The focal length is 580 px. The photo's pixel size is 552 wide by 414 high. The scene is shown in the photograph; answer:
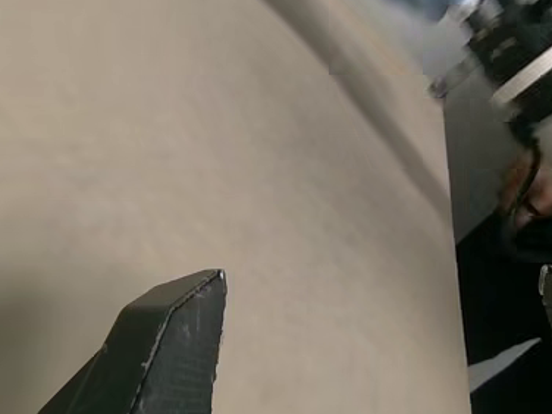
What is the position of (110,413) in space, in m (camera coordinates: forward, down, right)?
(0.063, 0.023, -0.018)

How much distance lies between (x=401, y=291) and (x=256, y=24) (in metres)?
0.197

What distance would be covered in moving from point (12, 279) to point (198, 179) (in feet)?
0.329

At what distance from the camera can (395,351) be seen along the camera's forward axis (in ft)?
0.879

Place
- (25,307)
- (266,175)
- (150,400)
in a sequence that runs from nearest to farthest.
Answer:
1. (150,400)
2. (25,307)
3. (266,175)

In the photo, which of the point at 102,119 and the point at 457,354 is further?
the point at 457,354

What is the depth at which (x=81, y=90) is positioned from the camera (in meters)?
0.211

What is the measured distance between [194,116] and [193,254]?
0.082 metres

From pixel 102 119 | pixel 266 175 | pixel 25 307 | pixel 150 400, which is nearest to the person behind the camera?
pixel 150 400

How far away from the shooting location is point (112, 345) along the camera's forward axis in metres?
0.072

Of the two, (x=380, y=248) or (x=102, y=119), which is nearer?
(x=102, y=119)

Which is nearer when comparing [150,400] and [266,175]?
[150,400]

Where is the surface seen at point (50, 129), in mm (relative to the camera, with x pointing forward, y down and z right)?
(186, -23, -69)

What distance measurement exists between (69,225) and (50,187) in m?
0.013

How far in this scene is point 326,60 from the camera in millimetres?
427

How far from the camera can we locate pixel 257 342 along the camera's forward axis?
0.198m

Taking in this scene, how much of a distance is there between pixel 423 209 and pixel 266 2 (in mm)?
185

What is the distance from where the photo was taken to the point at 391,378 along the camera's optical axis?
0.825ft

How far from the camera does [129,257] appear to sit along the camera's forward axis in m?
0.175

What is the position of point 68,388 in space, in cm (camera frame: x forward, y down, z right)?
(6.8, 2.1, -2.4)

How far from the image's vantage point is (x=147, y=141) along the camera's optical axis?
0.220m

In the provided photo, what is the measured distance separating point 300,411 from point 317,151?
0.593ft

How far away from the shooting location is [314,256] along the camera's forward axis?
0.870 feet
